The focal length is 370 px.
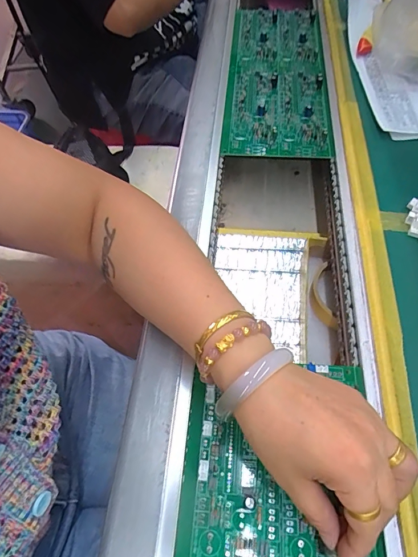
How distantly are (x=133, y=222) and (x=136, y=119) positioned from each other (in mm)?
654

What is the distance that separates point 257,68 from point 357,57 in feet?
0.465

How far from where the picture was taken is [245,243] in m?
0.495

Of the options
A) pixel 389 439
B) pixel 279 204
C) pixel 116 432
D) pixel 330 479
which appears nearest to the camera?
pixel 330 479

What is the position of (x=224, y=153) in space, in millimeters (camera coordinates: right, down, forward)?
(19, -152, 455)

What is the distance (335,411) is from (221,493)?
4.40 inches

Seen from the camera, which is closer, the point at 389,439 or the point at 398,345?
the point at 389,439

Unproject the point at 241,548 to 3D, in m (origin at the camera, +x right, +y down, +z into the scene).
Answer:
(0.022, 0.179, 0.247)

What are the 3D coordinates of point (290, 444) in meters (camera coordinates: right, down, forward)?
(0.045, 0.092, 0.205)

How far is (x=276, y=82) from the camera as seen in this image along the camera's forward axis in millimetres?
513

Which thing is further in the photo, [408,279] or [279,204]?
[279,204]

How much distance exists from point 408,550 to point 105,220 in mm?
313

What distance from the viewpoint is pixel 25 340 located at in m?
0.299

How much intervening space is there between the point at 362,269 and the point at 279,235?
16.6 cm

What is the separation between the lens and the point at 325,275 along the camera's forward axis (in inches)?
17.31

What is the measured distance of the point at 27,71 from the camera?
68.88 inches

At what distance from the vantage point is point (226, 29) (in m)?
0.626

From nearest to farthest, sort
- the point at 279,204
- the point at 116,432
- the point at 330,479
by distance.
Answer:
the point at 330,479, the point at 116,432, the point at 279,204

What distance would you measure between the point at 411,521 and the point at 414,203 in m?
0.276

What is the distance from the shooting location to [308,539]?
0.809 ft

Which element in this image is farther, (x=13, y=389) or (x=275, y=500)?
(x=13, y=389)

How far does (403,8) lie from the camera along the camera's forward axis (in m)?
0.439

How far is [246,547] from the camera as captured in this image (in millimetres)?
247
